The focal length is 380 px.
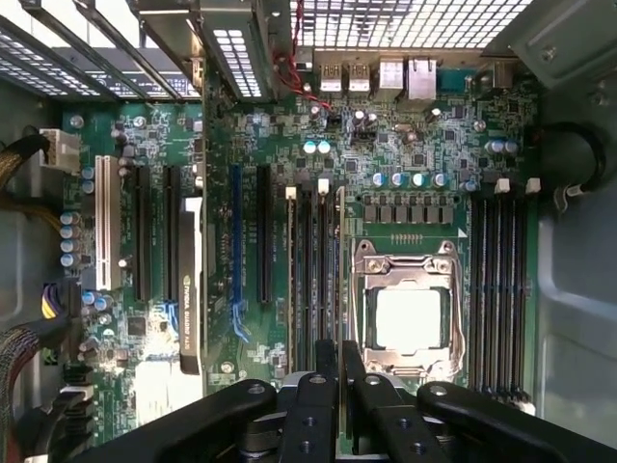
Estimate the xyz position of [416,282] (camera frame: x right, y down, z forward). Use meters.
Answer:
(0.073, 0.031, 0.252)

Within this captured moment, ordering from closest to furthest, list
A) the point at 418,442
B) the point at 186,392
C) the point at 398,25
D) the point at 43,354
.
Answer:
the point at 418,442 → the point at 398,25 → the point at 43,354 → the point at 186,392

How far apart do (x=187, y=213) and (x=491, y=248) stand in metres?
0.20

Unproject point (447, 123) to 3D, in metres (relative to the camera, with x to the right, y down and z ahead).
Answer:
(0.095, -0.076, 0.255)

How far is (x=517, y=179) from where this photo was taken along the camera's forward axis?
255 millimetres

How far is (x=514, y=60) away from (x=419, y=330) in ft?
0.59

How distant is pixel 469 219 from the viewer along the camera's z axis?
25.7cm

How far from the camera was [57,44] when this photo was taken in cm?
17.4

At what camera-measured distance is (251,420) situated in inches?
3.69

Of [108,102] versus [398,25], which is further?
[108,102]

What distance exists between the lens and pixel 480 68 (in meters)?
0.24

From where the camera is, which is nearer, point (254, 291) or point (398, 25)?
point (398, 25)

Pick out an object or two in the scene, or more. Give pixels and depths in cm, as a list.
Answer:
- socket [407,318]: 25.1 cm
- stick [338,280]: 25.1 cm

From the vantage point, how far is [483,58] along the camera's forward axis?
227mm

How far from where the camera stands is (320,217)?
0.820 feet

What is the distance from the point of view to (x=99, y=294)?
25.3 cm

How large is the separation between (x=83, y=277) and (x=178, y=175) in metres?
0.09

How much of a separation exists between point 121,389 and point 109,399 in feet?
0.04
